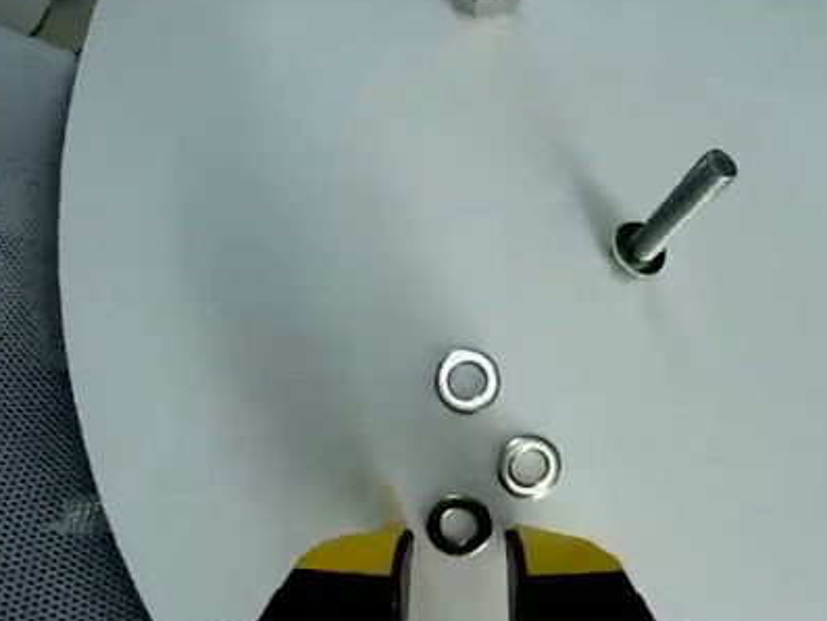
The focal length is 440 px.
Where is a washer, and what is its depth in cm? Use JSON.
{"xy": [463, 357], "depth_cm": 13.4}
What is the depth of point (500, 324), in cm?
13.7
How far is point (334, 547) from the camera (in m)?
0.096
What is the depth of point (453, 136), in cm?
15.1
